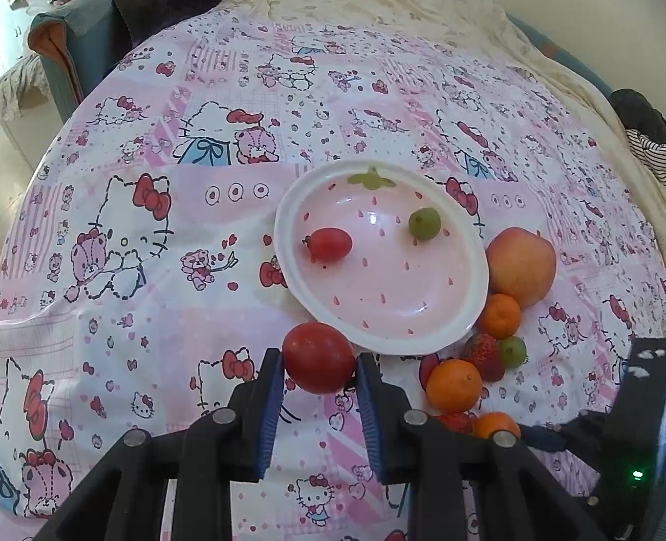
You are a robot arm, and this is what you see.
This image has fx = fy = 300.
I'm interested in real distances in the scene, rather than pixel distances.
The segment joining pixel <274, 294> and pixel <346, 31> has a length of 70 cm.
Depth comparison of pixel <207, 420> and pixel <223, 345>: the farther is pixel <223, 345>.
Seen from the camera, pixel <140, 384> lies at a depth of 16 cm.
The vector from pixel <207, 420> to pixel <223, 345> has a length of 13 cm.
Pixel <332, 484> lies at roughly 16 cm from the camera.
